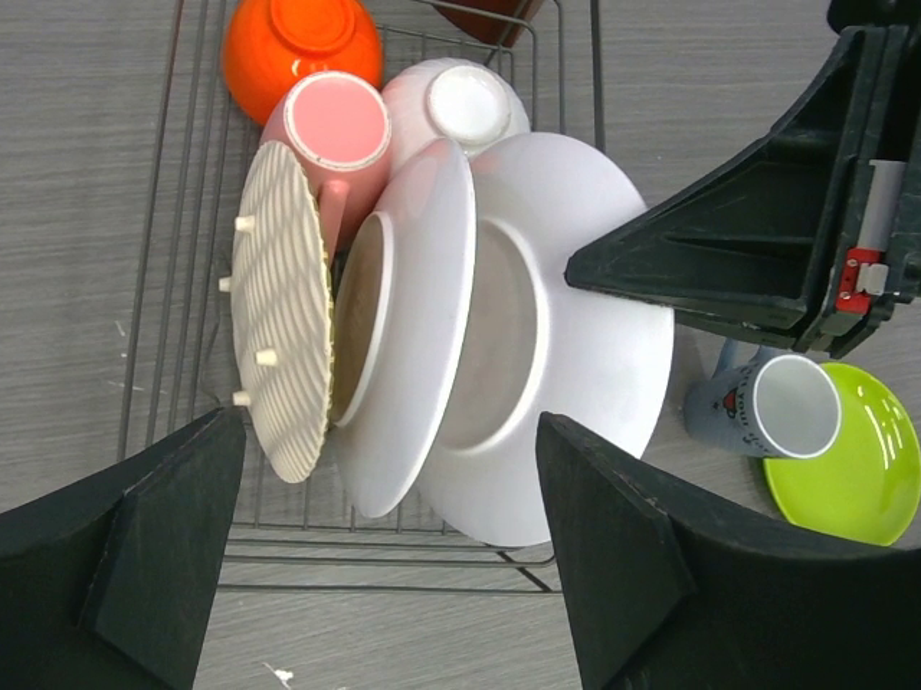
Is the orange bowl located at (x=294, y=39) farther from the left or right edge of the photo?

right

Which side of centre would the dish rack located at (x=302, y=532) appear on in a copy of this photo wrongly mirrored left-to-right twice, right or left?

left

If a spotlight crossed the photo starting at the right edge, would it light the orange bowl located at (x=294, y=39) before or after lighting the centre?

after

